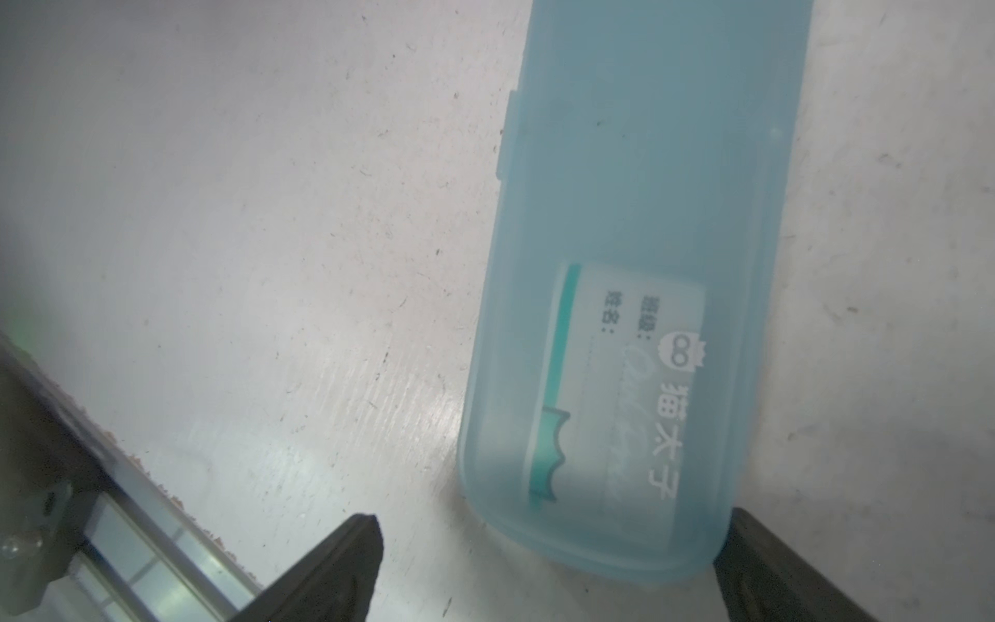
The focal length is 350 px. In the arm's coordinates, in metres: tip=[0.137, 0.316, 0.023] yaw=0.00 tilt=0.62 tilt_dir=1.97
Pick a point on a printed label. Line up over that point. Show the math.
Printed label: pixel (624, 377)
Spot straight below the gripper: (542, 505)
Offset right in the picture ≈ 0.025 m
Offset up in the picture ≈ 0.036 m
Picture right, in the arm's axes = (cos(yaw), sin(yaw)) = (cos(0.00), sin(0.00)) = (1.000, 0.000)
Picture up, in the arm's axes = (-sin(yaw), cos(yaw)) = (0.000, 1.000)
Move = offset right × picture right + offset up × picture up = 0.025 × (1.000, 0.000) + 0.036 × (0.000, 1.000) = (0.025, 0.036) m
Target = tip + move = (0.137, 0.316) + (0.025, 0.036) = (0.162, 0.352) m
Distance to move = √(0.025² + 0.036²) = 0.044 m
Already lined up (within 0.02 m)? 0.044 ≥ 0.02, so no
